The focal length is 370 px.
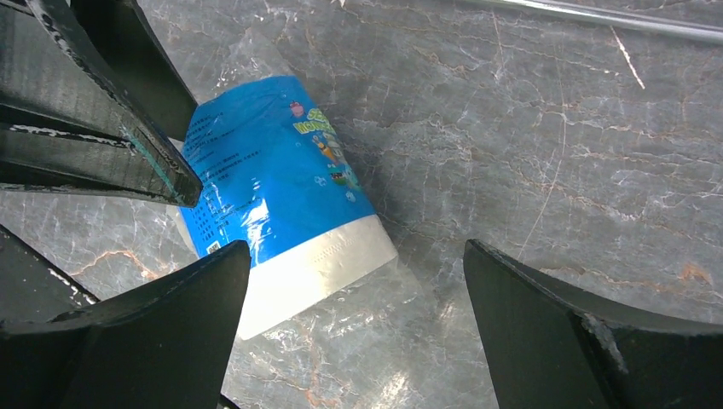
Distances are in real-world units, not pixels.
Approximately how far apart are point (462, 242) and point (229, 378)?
8.50 inches

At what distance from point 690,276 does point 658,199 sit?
2.18 inches

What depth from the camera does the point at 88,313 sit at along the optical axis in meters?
0.077

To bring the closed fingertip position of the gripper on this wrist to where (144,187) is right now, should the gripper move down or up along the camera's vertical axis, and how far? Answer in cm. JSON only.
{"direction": "up", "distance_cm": 2.5}

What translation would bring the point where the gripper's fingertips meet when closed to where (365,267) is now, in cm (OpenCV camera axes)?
(0.4, 1.6, 4.6)

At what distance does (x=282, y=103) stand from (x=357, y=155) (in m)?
0.098

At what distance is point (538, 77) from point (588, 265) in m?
0.144

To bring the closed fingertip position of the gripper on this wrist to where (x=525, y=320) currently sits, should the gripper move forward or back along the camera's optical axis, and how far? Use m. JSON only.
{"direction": "back", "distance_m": 0.054}

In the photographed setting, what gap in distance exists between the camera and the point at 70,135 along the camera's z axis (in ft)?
0.432

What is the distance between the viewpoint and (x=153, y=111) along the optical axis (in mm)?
208

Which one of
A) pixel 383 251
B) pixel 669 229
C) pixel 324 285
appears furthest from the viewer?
pixel 669 229

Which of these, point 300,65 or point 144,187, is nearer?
point 144,187

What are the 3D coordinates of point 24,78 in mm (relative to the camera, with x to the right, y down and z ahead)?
(-111, -42, 121)

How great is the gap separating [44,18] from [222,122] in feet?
0.308

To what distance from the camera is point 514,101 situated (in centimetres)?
27.9

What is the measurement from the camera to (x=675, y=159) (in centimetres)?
25.7

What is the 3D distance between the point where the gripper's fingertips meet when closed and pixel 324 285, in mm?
46

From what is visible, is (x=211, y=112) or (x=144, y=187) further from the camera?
(x=211, y=112)

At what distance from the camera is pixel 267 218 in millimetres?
190

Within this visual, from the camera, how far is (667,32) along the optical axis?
26.4 cm

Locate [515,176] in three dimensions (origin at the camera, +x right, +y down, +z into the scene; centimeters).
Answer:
(11.6, -2.2, 27.4)

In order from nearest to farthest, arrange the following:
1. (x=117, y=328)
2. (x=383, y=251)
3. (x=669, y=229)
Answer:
1. (x=117, y=328)
2. (x=383, y=251)
3. (x=669, y=229)

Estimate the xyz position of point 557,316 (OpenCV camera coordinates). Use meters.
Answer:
(0.043, 0.024, 0.080)

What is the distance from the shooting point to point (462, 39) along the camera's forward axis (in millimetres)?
289

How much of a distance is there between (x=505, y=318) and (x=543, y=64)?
240mm

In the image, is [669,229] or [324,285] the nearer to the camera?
[324,285]

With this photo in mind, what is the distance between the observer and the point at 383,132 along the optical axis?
29.4 cm
